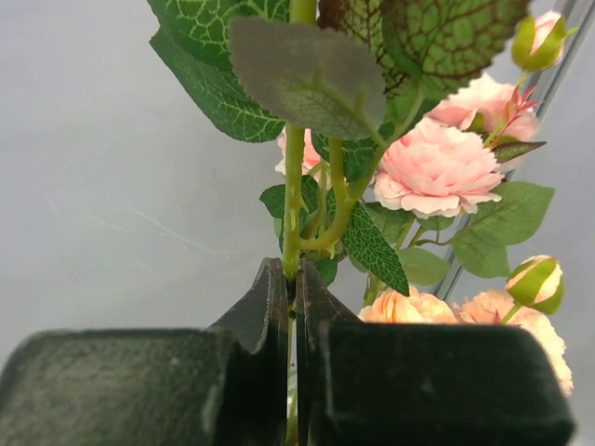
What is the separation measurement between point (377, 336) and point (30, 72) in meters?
0.294

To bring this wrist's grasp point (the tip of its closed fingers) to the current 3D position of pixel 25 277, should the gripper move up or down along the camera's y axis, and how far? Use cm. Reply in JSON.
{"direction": "down", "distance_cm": 2.8}

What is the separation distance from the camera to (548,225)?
18.95 inches

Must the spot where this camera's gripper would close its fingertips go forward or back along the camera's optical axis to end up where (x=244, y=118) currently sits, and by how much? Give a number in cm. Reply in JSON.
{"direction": "back", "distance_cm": 5.4}

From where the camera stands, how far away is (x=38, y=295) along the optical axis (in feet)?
1.097

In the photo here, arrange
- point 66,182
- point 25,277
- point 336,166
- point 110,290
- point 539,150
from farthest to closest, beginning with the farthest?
point 539,150 > point 110,290 > point 25,277 > point 66,182 > point 336,166

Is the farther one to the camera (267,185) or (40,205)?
(267,185)

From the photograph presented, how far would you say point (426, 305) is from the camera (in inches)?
9.61

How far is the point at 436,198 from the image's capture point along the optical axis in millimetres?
188

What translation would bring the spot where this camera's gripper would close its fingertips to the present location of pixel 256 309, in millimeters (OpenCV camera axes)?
(-7, 3, -56)

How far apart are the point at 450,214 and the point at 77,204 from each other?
0.283m

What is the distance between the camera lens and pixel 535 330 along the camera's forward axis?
0.677ft

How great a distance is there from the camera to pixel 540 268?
18.9 centimetres

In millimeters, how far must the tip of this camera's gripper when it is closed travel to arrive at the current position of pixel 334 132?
80

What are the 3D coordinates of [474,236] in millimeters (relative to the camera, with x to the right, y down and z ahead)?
(107, 7, 220)

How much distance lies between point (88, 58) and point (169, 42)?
0.205 meters

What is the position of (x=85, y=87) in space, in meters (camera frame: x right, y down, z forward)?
(-0.149, -0.096, 0.252)

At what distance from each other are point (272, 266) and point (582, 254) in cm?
48.4

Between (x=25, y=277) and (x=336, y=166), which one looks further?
(x=25, y=277)

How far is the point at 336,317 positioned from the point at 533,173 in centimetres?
50.3

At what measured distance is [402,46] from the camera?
66 millimetres

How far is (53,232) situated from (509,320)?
34.4 cm

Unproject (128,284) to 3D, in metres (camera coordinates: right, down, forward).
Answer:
(-0.175, 0.062, 0.374)

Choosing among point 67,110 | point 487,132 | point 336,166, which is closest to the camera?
point 336,166

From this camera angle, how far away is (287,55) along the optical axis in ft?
0.216

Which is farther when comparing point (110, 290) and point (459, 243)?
point (110, 290)

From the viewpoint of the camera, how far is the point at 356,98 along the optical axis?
0.241 ft
